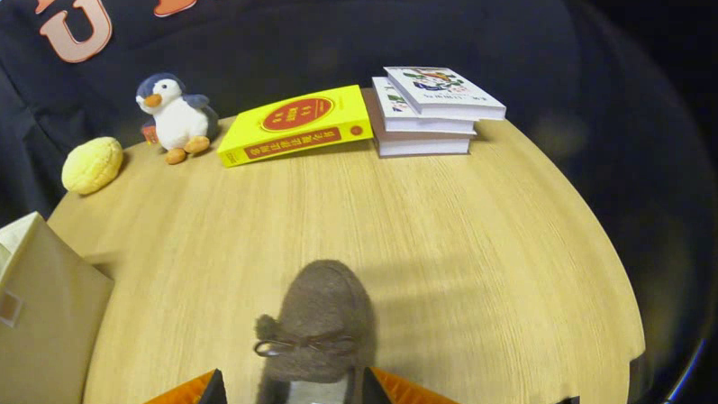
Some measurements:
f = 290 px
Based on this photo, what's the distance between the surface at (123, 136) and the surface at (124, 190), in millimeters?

~493 mm

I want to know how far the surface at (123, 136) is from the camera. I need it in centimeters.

Close to 78 cm.

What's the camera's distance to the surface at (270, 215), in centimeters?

The surface at (270, 215) sits about 39 cm away.

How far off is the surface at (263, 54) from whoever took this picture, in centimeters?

63 cm.

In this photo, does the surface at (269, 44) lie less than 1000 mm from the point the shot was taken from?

Yes

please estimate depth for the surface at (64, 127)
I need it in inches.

Looks like 26 in.

